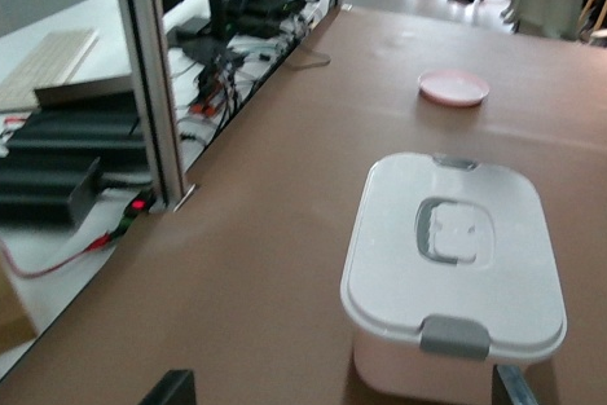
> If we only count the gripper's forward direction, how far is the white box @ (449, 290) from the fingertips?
34.8 cm
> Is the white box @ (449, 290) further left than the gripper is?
No
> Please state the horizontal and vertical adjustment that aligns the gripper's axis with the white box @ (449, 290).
Right 8.3 cm and down 7.6 cm
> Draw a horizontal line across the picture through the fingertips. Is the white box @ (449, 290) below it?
No
